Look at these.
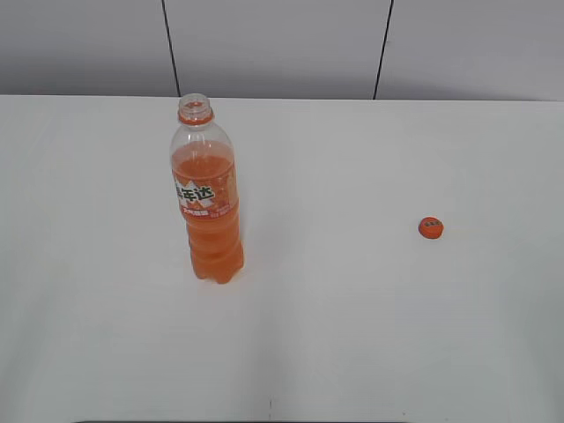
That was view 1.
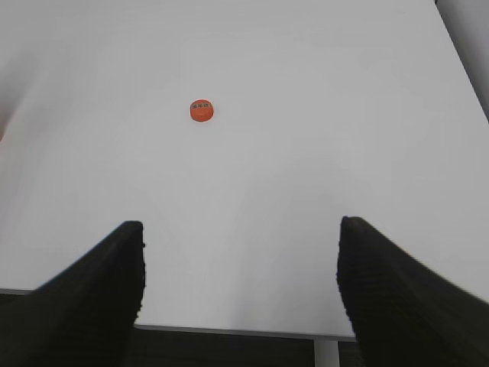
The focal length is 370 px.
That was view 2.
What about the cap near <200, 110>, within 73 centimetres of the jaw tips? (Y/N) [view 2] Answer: Y.
